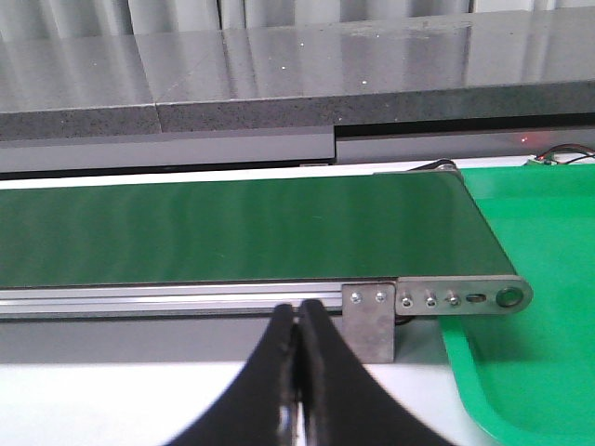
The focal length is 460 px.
Query: depth from camera for the green tray at [544, 268]
Answer in mm. Answer in JSON.
Result: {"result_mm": 390}
Query: For this image, is the camera closer to point [302, 305] or not, when compared with point [413, 17]? Answer in JSON.
Result: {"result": true}
Query: Give the depth of point [408, 376] relative to the camera. Answer in mm. Answer in JSON.
Result: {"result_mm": 308}
